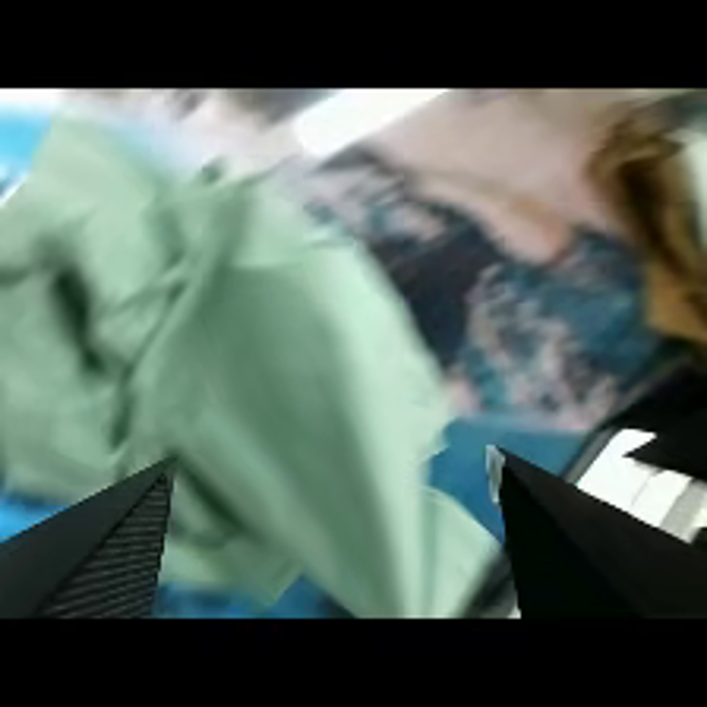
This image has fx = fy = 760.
Find the depth of the spot at (617, 254). Report lengths in metres. Answer: 0.738
Judge whether the spot at (156, 247) lies more than 1 meter away from the camera. Return a boolean. Answer: False
Please tell me the depth of the spot at (71, 339) as seen from the camera. Report lengths in metres. Answer: 0.401
